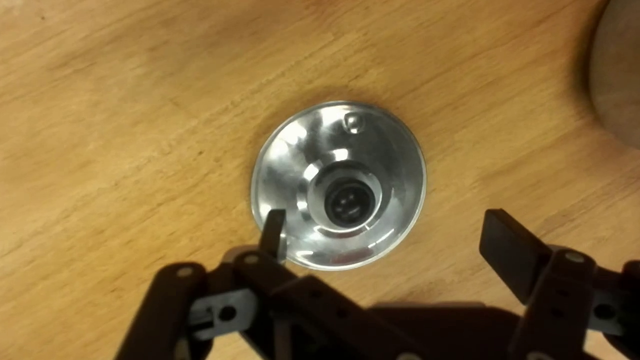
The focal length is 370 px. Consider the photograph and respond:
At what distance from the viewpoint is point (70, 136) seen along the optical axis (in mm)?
175

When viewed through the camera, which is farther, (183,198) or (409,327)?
(183,198)

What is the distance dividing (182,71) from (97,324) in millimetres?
152

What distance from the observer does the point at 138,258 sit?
0.201m

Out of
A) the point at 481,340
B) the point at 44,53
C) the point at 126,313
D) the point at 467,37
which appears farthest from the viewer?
the point at 126,313

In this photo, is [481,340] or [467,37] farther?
[467,37]

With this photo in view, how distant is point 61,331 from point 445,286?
231 millimetres

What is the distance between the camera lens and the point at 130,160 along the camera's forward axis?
0.601 feet

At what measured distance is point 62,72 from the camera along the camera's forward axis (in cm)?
16.6

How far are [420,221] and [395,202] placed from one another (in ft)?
0.115

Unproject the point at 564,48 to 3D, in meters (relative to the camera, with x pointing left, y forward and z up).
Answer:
(-0.133, 0.201, 0.073)

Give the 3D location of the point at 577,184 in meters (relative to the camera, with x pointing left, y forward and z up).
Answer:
(-0.160, 0.230, -0.002)

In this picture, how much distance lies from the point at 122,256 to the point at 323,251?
109 millimetres

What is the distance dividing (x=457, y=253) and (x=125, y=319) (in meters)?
0.203

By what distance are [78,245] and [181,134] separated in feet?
0.269

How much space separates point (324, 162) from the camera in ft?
0.595

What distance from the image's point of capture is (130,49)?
0.548ft

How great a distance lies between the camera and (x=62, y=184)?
7.17 inches

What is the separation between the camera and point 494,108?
20.5cm

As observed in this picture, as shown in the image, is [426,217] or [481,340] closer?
[481,340]

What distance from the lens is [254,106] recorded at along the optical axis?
0.184 metres

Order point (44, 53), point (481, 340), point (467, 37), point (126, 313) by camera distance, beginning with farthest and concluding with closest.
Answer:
point (126, 313) > point (467, 37) > point (44, 53) > point (481, 340)

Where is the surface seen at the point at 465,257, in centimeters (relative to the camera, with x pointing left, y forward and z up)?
(-9.2, 23.5, -4.9)
